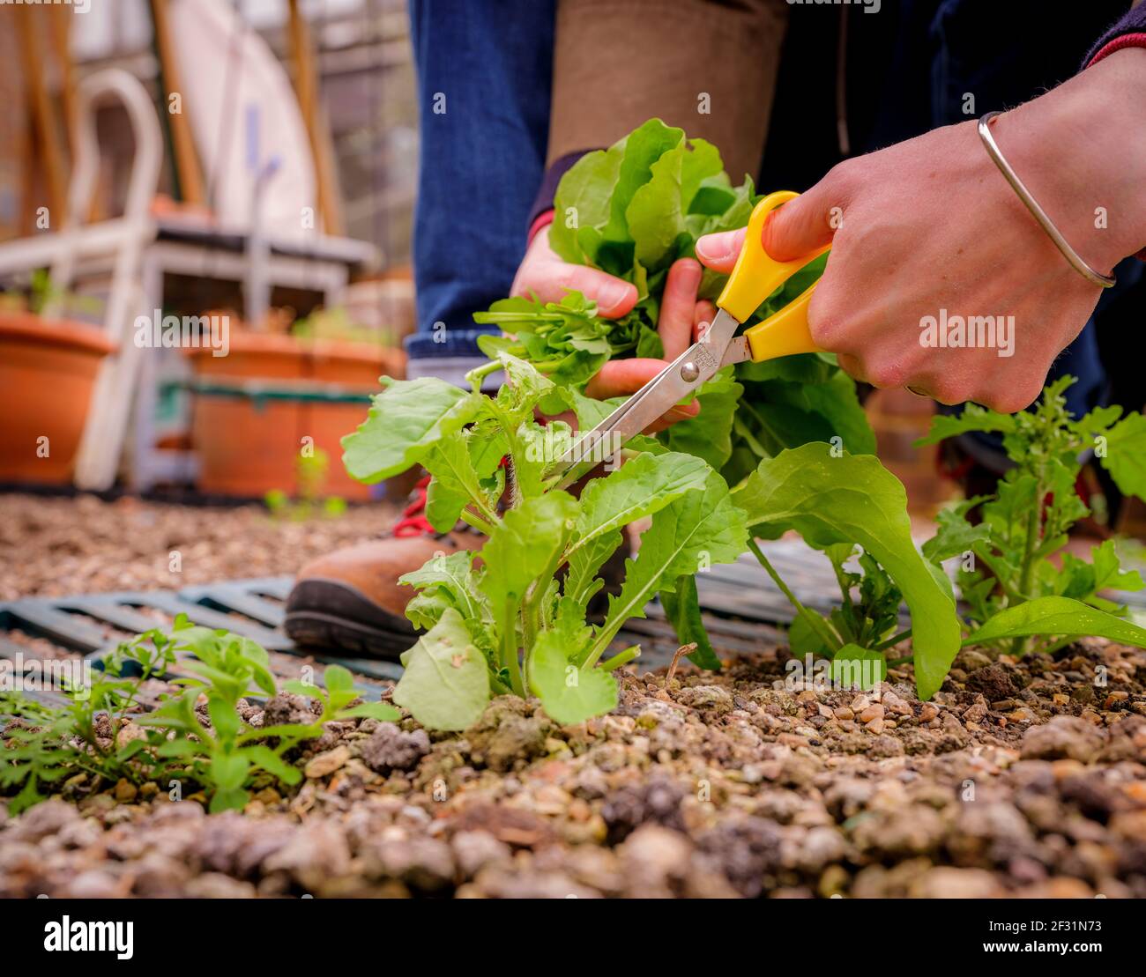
(1) What's the distance from my viewpoint to the brown leather boot at (368, 588)?
Solution: Estimated at 71.9cm.
(2) From the camera, how far is the lettuce plant at (532, 542)?
Solution: I'd estimate 46.5cm.
(3) Need depth of the scissors from the camera.
Solution: Roughly 55.0cm.
